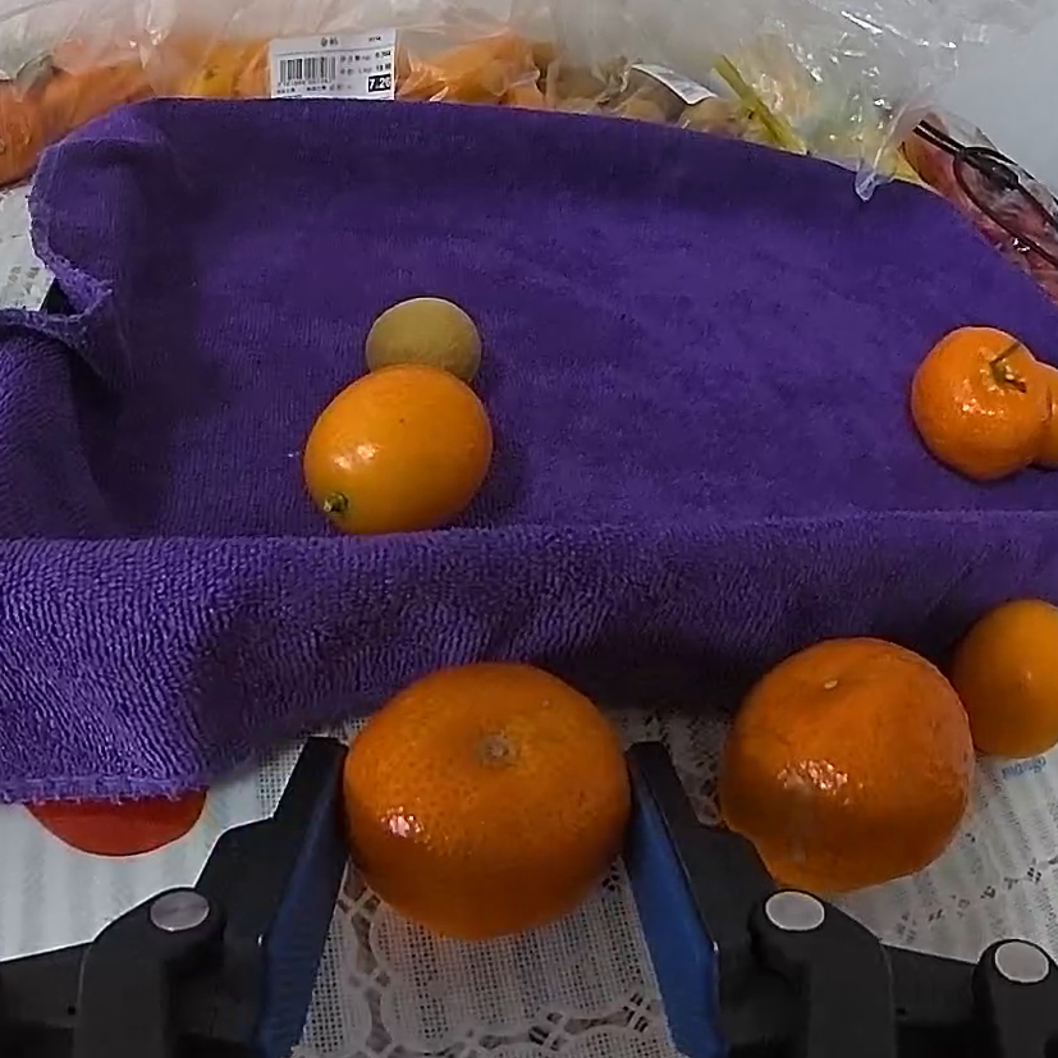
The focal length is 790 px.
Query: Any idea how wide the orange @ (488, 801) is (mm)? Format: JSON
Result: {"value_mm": 39}
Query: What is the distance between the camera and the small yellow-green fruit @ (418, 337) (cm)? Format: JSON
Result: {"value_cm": 16.9}
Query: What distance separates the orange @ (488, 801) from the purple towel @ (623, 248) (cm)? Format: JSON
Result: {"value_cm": 21.4}
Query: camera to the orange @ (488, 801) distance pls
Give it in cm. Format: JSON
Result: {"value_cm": 9.5}
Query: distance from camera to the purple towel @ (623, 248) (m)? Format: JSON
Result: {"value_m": 0.253}
